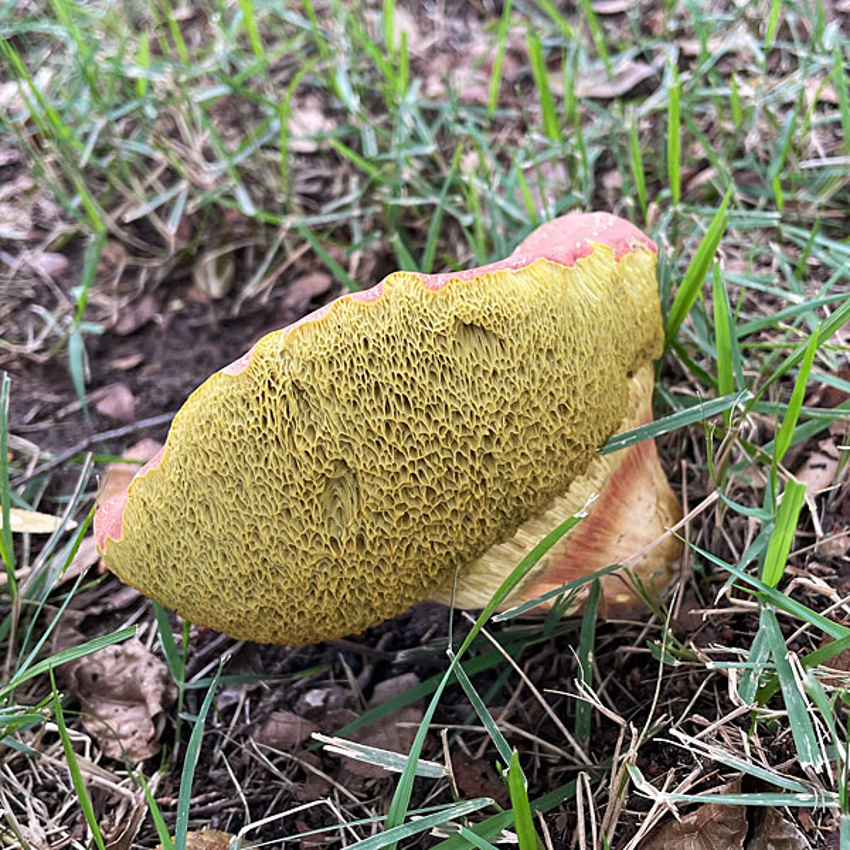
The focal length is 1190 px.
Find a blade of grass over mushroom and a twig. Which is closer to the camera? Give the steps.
Blade of grass over mushroom: at (472, 633), depth ≈ 21.5 cm
Twig: at (89, 442), depth ≈ 30.3 cm
Comparison: 21.5 < 30.3
Closer: blade of grass over mushroom
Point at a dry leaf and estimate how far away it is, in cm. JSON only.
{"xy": [122, 697], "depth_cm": 25.7}
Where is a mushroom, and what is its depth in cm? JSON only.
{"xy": [414, 446], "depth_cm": 20.7}
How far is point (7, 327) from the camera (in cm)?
33.0
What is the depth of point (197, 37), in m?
0.389
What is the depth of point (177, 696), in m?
0.256
